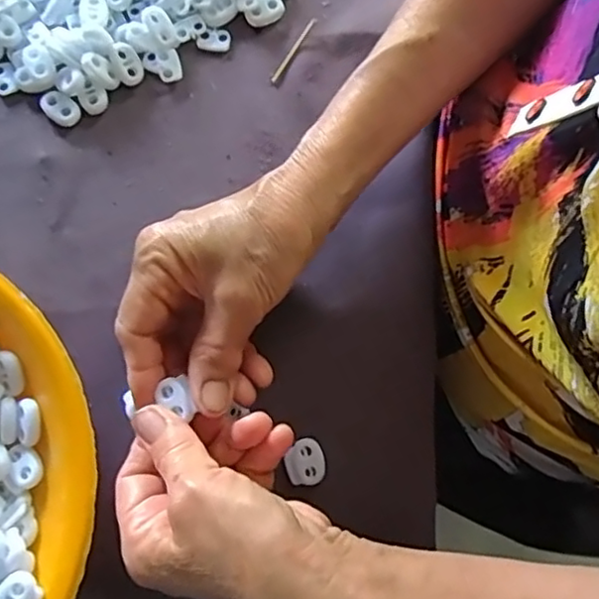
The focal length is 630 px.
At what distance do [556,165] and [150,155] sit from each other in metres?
0.209

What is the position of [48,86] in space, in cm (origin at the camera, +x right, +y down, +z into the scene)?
(-13.8, -11.7, 34.8)

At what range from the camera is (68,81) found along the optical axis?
341mm

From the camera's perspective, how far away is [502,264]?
303 mm

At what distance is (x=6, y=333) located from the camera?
0.984ft

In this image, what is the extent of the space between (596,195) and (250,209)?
134mm

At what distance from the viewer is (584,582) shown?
26.1cm

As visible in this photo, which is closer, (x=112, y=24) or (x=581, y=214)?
(x=581, y=214)

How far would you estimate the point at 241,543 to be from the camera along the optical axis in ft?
0.735

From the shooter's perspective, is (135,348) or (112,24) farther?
(112,24)

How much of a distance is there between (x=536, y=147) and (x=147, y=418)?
198 millimetres

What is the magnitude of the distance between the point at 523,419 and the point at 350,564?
14.0cm

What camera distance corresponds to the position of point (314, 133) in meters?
0.283

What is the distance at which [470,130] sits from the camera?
0.317 metres

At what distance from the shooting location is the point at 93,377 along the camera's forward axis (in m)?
0.323

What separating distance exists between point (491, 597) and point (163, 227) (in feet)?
0.642

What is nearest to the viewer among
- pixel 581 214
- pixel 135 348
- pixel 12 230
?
pixel 581 214

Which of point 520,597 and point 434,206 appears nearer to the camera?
point 520,597

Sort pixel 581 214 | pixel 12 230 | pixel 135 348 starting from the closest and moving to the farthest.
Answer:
pixel 581 214
pixel 135 348
pixel 12 230

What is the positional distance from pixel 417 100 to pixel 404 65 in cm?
1.6

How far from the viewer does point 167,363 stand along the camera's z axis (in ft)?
0.958

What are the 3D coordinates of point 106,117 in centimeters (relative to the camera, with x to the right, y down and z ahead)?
(-10.6, -10.0, 34.8)

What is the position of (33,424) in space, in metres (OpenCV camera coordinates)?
(-0.124, 0.059, 0.296)
